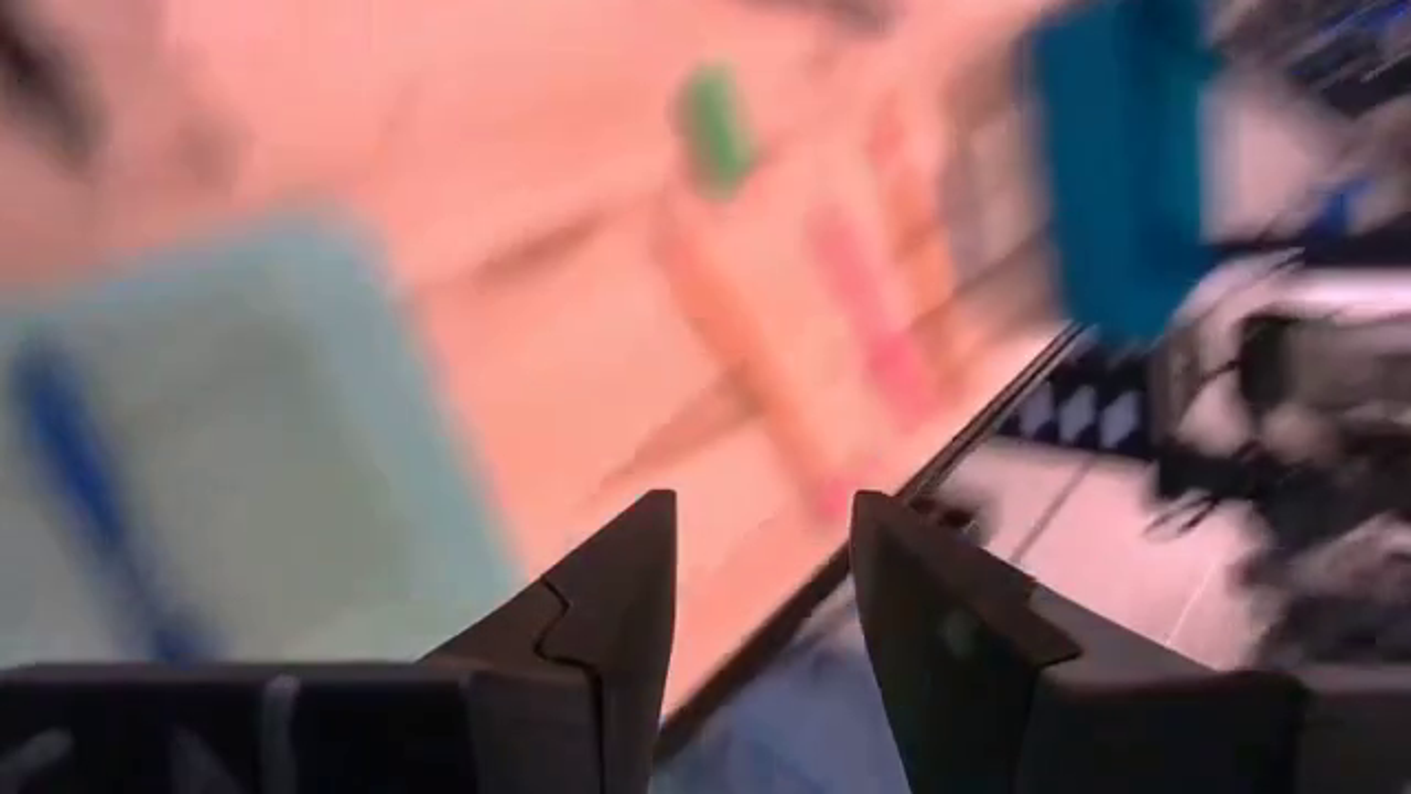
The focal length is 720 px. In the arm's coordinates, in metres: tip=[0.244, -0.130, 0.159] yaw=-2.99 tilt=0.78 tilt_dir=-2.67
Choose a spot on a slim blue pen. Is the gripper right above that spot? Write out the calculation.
Slim blue pen: at (47, 393)
Spot straight below the gripper: (381, 415)
Offset right in the image ≈ -0.082 m
Offset up in the image ≈ 0.014 m
Image right, in the arm's axes = (cos(yaw), sin(yaw)) = (cos(-2.99), sin(-2.99)) = (-0.989, -0.151)
Image up, in the arm's axes = (-sin(yaw), cos(yaw)) = (0.151, -0.989)
Move = offset right × image right + offset up × image up = -0.082 × (-0.989, -0.151) + 0.014 × (0.151, -0.989) = (0.083, -0.001) m
Target = tip + move = (0.244, -0.130) + (0.083, -0.001) = (0.327, -0.131) m
Distance to move = √(0.083² + (-0.001)²) = 0.083 m
Lined up (within 0.02 m)? 0.083 ≥ 0.02, so no
